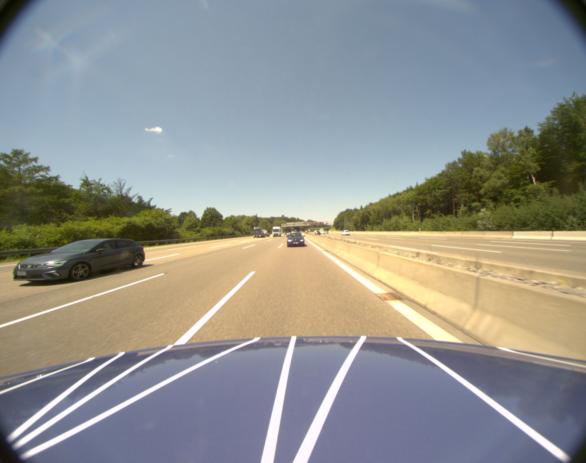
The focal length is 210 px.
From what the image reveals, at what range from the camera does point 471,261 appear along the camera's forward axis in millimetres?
9546

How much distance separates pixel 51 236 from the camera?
20606 mm

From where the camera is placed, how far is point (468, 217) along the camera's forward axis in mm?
48948

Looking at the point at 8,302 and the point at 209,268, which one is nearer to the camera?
the point at 8,302

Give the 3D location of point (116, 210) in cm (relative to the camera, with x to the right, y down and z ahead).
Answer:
(-4122, -544, 4771)

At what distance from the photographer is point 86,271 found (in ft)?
24.6

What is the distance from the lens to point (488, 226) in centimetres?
4150

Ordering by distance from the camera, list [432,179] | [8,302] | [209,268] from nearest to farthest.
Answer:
[8,302]
[209,268]
[432,179]

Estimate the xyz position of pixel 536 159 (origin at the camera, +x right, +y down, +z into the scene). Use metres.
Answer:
(50.88, -15.67, 43.20)

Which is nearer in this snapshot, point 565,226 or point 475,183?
point 565,226

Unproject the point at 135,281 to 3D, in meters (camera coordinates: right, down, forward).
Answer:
(-5.87, 1.74, 7.60)

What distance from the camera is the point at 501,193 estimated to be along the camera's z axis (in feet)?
156

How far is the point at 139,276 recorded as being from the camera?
27.5 feet

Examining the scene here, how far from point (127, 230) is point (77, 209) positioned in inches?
1018

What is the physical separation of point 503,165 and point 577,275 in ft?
187

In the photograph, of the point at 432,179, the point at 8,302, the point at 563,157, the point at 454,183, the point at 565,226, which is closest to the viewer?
the point at 8,302

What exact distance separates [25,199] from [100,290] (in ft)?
149

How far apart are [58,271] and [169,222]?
35558 millimetres

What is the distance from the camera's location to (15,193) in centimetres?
2977

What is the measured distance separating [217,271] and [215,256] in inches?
232

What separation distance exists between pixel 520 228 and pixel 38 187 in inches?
3248

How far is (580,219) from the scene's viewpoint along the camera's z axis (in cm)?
3137

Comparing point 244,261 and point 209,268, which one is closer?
point 209,268
